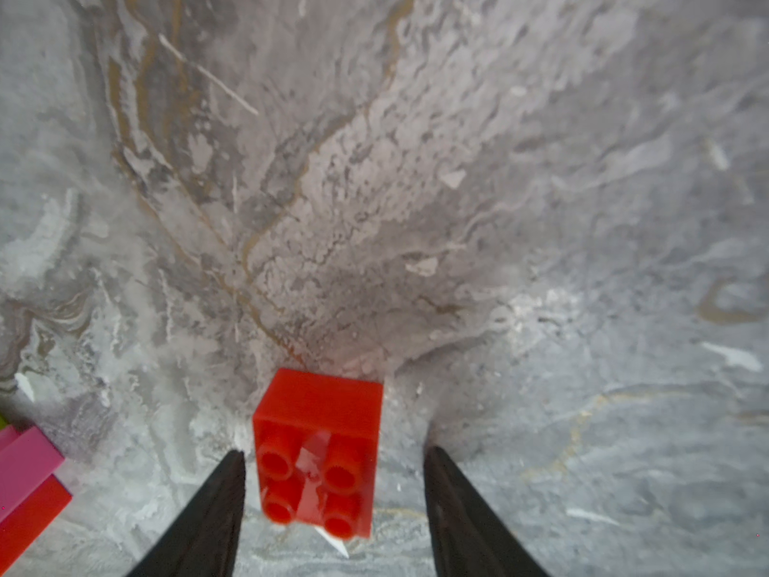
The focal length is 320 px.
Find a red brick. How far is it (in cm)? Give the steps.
Position in the image: (319, 414)
Opposite edges: (254, 449), (376, 460)
Size in pixels = √((376 − 254)² + (460 − 449)²) = 122 px
Actual size ≈ 3.1 cm
Depth = focal length × actual size ÷ size in pixels = 320 × 3.1 ÷ 122 = 8.1 cm
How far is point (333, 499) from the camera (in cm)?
8.5
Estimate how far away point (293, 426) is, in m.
0.081
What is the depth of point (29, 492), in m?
0.129
